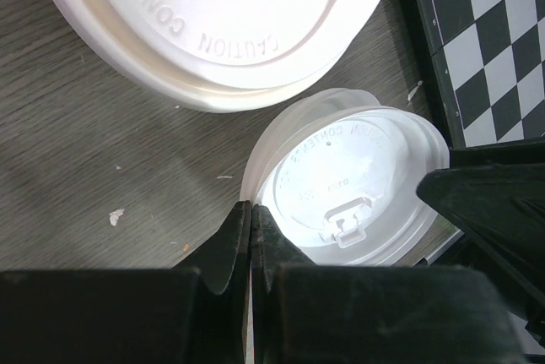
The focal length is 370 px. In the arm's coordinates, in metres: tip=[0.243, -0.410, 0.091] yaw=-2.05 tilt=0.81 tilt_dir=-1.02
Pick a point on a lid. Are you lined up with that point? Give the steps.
Lid: pixel (358, 149)
Spot straight below the gripper: (191, 176)
Gap right in the image: about 0.045 m
Gap up in the image: about 0.024 m
Image right, in the arm's axes = (cos(yaw), sin(yaw)) = (cos(-2.05), sin(-2.05)) = (-0.461, -0.887)
Image up, in the arm's axes = (-sin(yaw), cos(yaw)) = (0.887, -0.461)
Move = gap right * image right + gap up * image up = 0.045 * (-0.461, -0.887) + 0.024 * (0.887, -0.461) = (0.001, -0.051) m
Goal = tip + move = (0.243, -0.410) + (0.001, -0.051) = (0.244, -0.461) m
Distance to move = sqrt(0.001^2 + (-0.051)^2) = 0.051 m
Lined up (within 0.02 m)? 0.051 >= 0.02, so no
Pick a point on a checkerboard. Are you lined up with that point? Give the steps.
Checkerboard: pixel (517, 16)
Spot straight below the gripper: (191, 176)
Gap right in the image: about 0.257 m
Gap up in the image: about 0.108 m
Image right, in the arm's axes = (cos(yaw), sin(yaw)) = (cos(-2.05), sin(-2.05)) = (-0.461, -0.887)
Image up, in the arm's axes = (-sin(yaw), cos(yaw)) = (0.887, -0.461)
Move = gap right * image right + gap up * image up = 0.257 * (-0.461, -0.887) + 0.108 * (0.887, -0.461) = (-0.023, -0.278) m
Goal = tip + move = (0.243, -0.410) + (-0.023, -0.278) = (0.220, -0.688) m
Distance to move = sqrt((-0.023)^2 + (-0.278)^2) = 0.279 m
Lined up (within 0.02 m)? 0.279 >= 0.02, so no
